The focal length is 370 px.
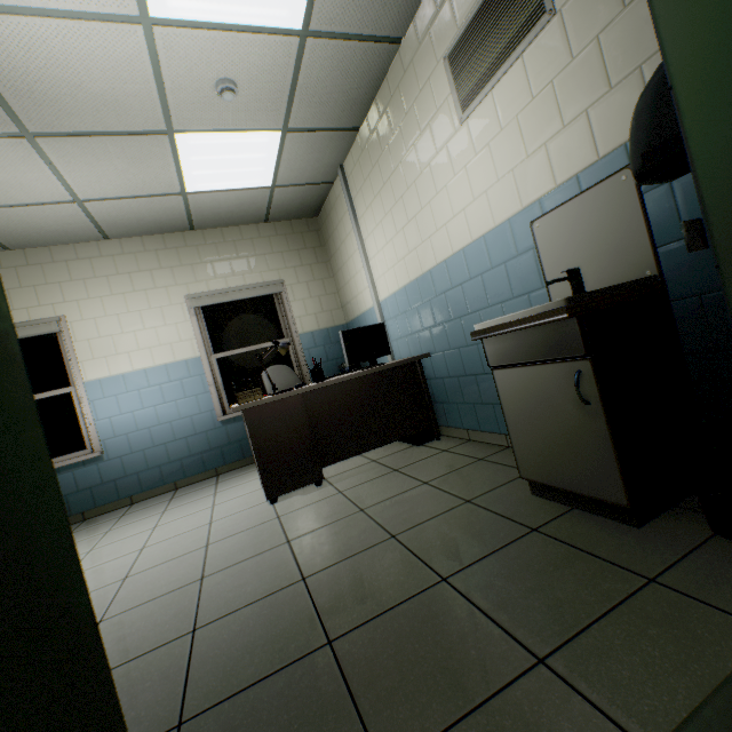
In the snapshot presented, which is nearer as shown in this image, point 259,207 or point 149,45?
point 149,45

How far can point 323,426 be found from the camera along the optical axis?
3.27 meters

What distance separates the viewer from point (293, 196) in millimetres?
4797

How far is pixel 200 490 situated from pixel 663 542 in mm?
4293

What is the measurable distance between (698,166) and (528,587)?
1.40 metres

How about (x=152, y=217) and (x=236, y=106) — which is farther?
(x=152, y=217)

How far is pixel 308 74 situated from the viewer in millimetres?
2939

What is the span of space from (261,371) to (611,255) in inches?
176

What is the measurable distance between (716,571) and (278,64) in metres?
3.80

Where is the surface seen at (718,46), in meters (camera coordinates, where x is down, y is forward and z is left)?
(-0.76, 0.87, -0.84)

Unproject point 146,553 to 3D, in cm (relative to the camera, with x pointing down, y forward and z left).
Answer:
(139, 271, 162)

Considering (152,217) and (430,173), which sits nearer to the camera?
(430,173)

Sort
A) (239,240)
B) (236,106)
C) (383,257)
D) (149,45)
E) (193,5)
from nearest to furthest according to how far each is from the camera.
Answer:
(193,5)
(149,45)
(236,106)
(383,257)
(239,240)

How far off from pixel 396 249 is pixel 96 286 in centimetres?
378

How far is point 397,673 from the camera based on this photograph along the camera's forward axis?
3.67 ft

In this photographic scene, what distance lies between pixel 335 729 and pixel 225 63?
3698mm

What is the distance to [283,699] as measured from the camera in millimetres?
1135

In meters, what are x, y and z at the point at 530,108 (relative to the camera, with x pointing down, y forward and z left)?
(-1.44, 2.04, -0.92)

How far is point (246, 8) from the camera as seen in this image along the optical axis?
90.8 inches

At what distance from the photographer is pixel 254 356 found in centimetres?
529

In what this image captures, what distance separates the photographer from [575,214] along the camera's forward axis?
1941mm

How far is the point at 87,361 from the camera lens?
448 centimetres

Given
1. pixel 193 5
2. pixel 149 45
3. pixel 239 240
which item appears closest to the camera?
pixel 193 5
